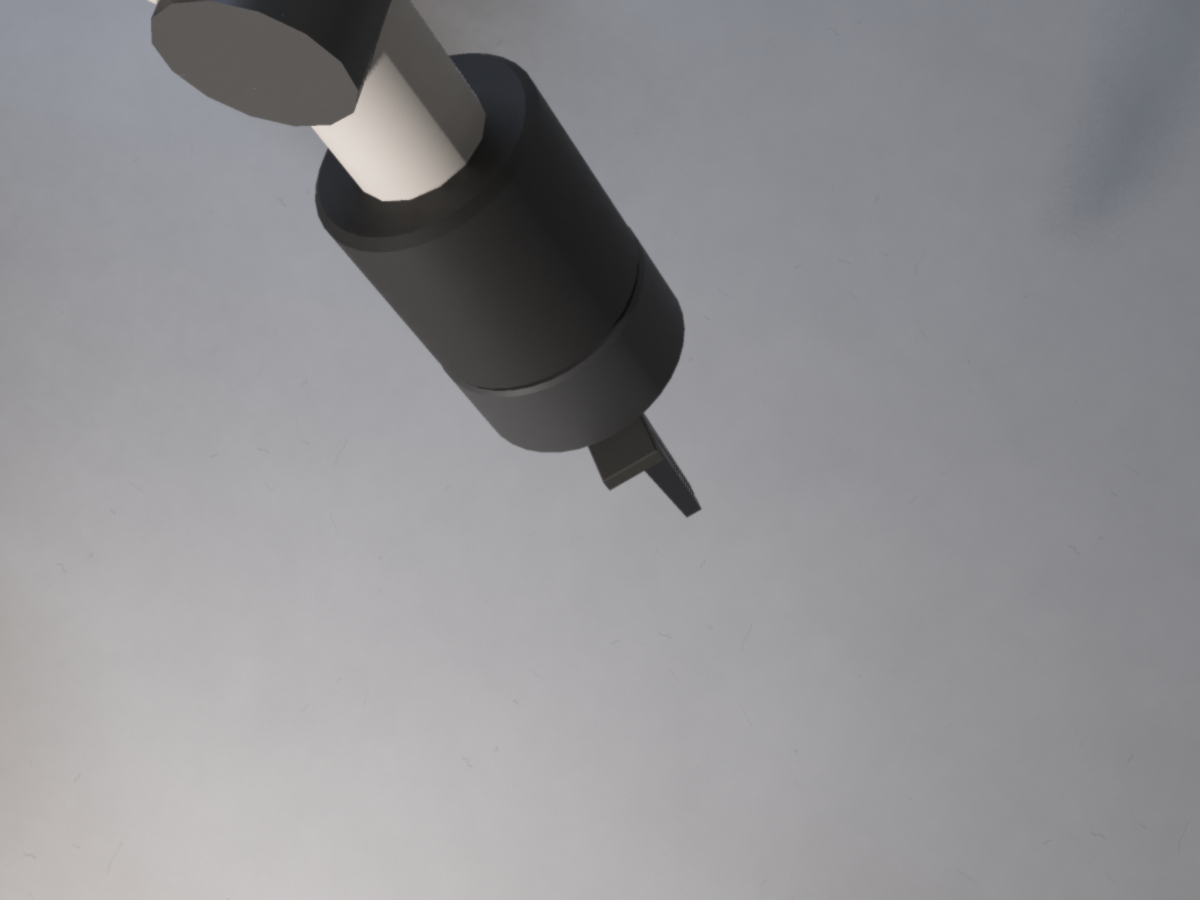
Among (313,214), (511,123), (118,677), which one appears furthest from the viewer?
(313,214)

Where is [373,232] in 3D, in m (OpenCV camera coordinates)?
(-0.064, -0.062, 0.532)

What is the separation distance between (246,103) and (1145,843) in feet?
1.765

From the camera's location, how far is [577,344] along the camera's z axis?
57.0cm

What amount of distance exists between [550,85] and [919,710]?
366 mm

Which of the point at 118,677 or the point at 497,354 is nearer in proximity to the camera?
the point at 497,354

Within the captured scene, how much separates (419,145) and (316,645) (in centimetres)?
38.9

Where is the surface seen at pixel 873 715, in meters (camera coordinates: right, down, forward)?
(0.124, 0.120, 0.847)

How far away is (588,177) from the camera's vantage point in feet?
1.840

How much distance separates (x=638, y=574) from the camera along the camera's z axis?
2.853 ft

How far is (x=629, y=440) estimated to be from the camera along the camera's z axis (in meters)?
0.599

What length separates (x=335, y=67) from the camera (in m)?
0.472

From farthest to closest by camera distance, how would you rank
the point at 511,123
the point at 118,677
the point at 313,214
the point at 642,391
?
the point at 313,214 → the point at 118,677 → the point at 642,391 → the point at 511,123

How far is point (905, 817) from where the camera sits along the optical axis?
831 mm

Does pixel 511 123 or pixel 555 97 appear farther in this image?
pixel 555 97

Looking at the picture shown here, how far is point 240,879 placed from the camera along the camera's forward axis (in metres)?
0.821

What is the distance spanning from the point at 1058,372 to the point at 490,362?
0.422 metres

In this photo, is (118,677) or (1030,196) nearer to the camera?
(118,677)

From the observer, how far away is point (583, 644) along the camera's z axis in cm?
85.8

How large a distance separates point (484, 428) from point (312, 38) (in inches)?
17.43

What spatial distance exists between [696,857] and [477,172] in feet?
1.316

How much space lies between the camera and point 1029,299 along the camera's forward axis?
91.9 centimetres

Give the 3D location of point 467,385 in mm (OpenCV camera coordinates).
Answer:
(-42, -20, 593)
